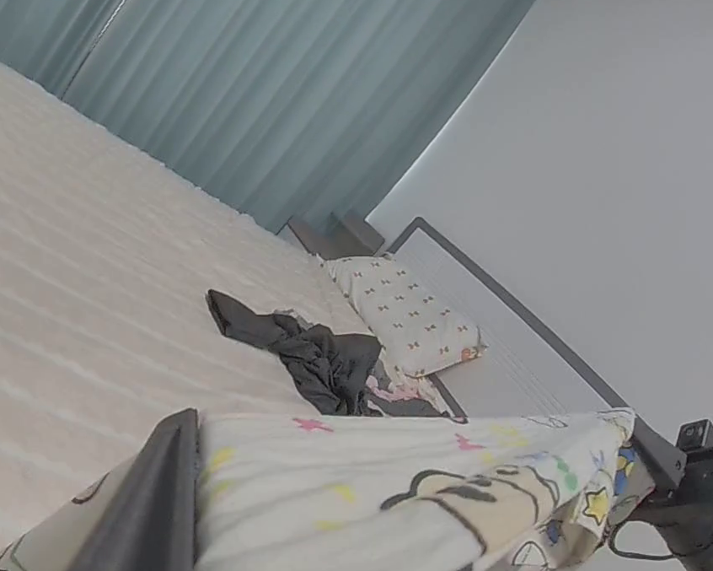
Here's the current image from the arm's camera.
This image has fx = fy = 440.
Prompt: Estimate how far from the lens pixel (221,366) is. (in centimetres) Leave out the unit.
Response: 77.7

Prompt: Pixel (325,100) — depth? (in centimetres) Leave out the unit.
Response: 193.1

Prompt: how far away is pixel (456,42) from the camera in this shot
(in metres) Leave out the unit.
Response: 2.109

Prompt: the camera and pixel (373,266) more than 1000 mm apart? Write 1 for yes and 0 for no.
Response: 1

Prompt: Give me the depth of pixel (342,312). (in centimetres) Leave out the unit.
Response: 163.0

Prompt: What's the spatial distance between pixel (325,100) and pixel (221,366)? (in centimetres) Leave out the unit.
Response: 153.1

